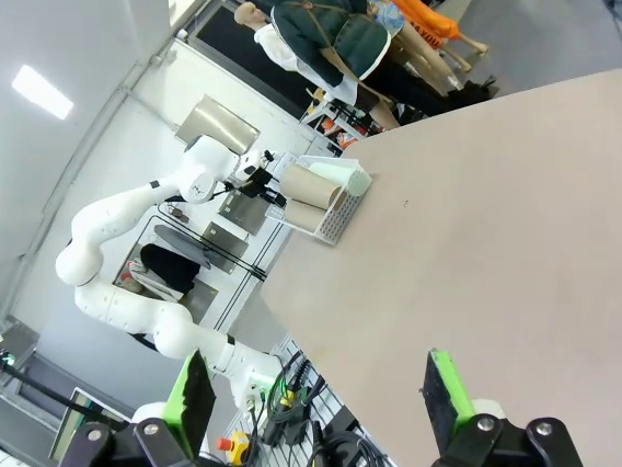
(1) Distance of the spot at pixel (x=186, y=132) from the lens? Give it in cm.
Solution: ~405.9 cm
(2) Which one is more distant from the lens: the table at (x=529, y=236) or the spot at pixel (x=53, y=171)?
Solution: the spot at pixel (x=53, y=171)
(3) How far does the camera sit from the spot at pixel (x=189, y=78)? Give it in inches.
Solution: ~157.1 in
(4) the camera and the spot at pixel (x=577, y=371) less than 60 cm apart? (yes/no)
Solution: yes
